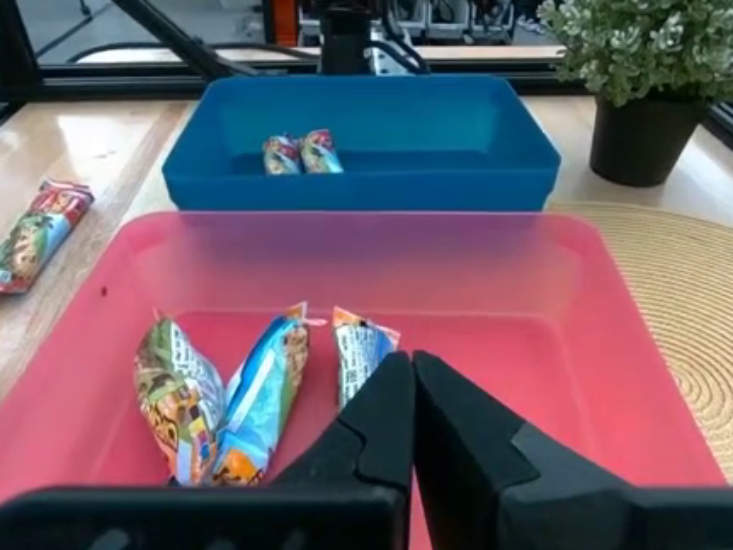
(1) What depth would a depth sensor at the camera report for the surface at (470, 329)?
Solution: roughly 32.2 centimetres
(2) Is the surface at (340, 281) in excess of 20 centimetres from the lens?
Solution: yes
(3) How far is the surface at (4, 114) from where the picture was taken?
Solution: roughly 57.4 centimetres
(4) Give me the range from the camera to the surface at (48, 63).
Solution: roughly 63.3 centimetres
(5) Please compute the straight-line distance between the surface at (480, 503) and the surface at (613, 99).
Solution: roughly 39.1 centimetres
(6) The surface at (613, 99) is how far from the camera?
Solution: roughly 38.8 centimetres
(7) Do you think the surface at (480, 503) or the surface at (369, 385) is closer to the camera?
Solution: the surface at (480, 503)
